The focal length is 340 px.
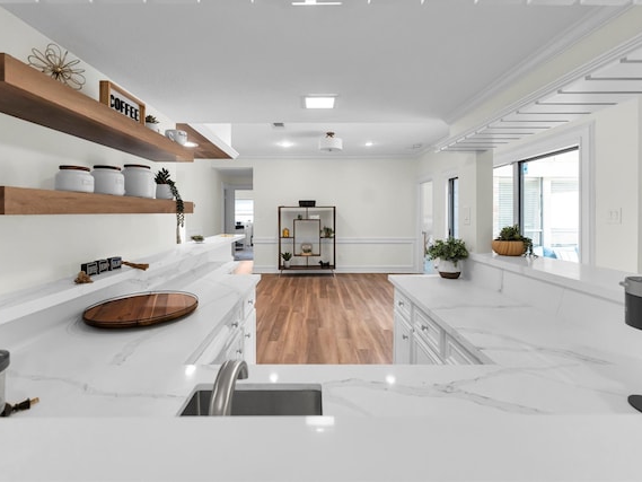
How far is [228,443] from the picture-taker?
355 millimetres

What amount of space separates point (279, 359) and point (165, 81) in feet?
7.52

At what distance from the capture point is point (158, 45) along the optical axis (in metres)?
1.63

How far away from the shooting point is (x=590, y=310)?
1481 mm

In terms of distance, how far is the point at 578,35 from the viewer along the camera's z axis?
1520mm

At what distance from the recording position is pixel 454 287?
236cm

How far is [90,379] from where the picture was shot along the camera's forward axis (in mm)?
1044

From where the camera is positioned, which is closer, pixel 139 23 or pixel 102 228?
pixel 139 23

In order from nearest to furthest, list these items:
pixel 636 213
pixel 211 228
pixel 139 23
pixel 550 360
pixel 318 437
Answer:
pixel 318 437, pixel 550 360, pixel 139 23, pixel 636 213, pixel 211 228

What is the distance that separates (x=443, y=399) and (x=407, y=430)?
59 cm

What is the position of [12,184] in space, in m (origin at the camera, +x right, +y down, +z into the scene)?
(-1.20, -0.22, 1.36)

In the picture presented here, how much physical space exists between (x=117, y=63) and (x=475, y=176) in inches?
97.0

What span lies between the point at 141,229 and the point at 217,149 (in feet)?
5.17

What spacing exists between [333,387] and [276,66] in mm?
1661

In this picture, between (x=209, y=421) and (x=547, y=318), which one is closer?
(x=209, y=421)

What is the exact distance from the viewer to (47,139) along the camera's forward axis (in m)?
1.55

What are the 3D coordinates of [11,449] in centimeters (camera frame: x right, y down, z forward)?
(-31, 21, 34)

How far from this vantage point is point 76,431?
1.21ft

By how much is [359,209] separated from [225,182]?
3847mm

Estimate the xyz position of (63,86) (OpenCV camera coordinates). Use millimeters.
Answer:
(-943, -568, 1272)

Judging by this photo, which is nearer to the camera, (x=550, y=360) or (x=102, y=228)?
(x=550, y=360)

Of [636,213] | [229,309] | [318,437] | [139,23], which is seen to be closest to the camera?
[318,437]

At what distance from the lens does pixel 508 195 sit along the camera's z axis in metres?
3.96
